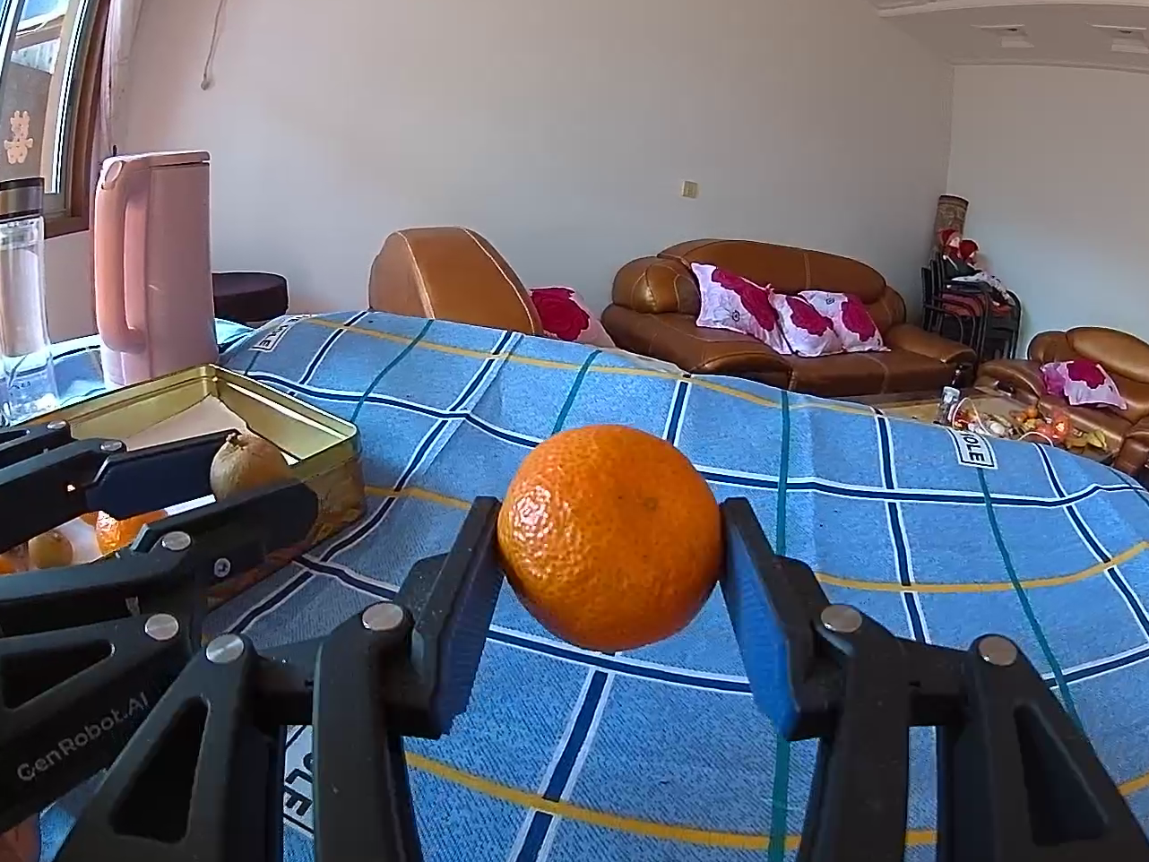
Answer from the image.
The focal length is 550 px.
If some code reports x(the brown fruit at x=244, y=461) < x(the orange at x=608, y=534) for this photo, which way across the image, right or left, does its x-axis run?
Right
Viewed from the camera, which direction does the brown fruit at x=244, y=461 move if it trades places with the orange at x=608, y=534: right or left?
Right
